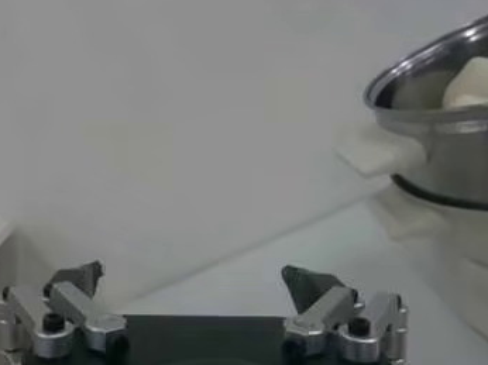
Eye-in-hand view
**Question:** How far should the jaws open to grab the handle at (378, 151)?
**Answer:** About 6.4 cm.

